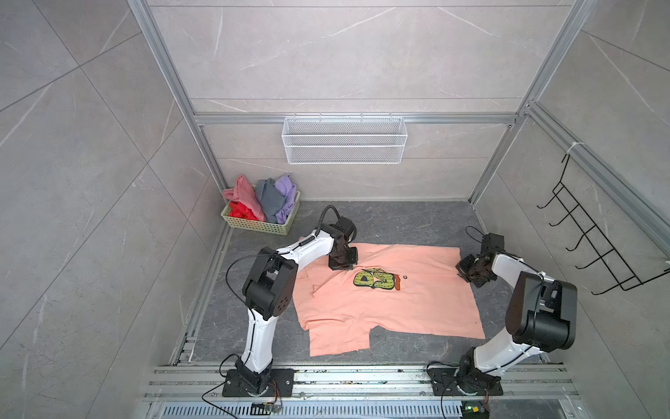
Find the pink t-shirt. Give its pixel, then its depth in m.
(244, 193), 1.073 m
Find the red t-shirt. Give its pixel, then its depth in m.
(236, 210), 1.011 m
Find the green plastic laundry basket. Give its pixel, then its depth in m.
(282, 228), 1.052 m
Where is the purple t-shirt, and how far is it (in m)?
(284, 185), 1.081 m
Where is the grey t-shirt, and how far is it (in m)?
(270, 200), 1.090 m
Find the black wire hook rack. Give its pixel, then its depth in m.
(597, 261), 0.668 m
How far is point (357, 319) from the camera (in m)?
0.87
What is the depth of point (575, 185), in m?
0.74
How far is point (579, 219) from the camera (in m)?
0.73
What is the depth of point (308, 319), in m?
0.87
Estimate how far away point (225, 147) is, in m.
1.04
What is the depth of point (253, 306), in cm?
57.2
